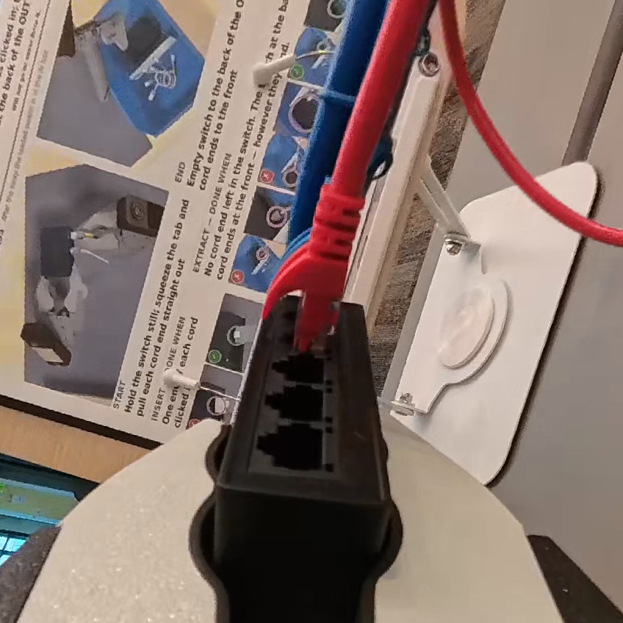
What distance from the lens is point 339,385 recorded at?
108 mm

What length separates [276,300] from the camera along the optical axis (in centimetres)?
11.9

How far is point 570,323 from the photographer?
1.244 ft

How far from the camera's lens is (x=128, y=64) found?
370 mm

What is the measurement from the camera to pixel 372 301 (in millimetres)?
338

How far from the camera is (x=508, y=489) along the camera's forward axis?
36.6cm

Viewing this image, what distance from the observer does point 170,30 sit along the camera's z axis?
0.373m

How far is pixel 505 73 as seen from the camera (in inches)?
22.75
